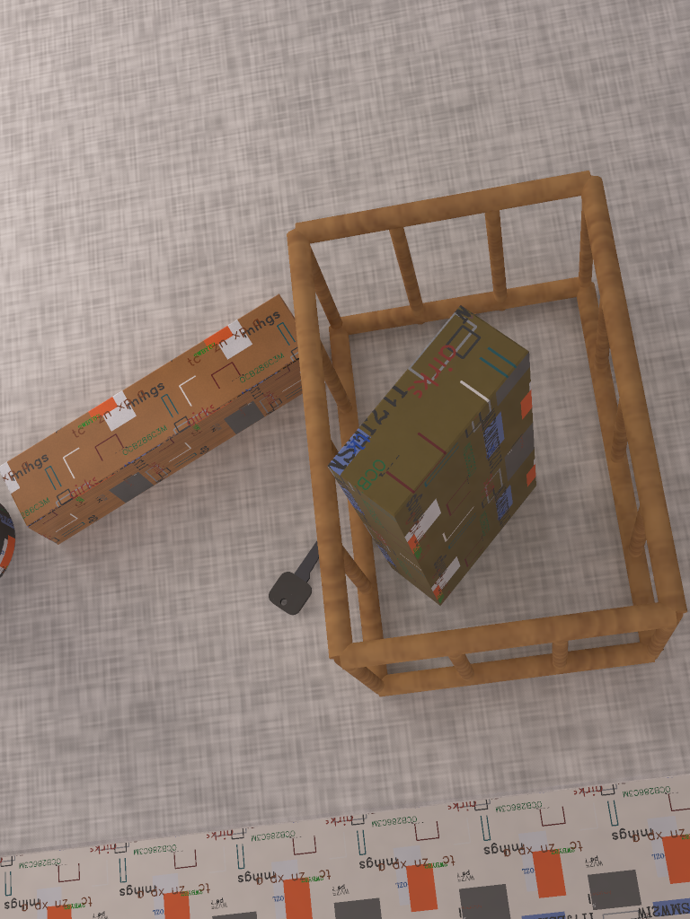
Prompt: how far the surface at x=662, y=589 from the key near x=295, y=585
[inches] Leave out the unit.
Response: 9.2

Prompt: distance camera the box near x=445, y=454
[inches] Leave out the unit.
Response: 18.7

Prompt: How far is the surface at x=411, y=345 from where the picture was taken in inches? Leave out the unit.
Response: 28.0

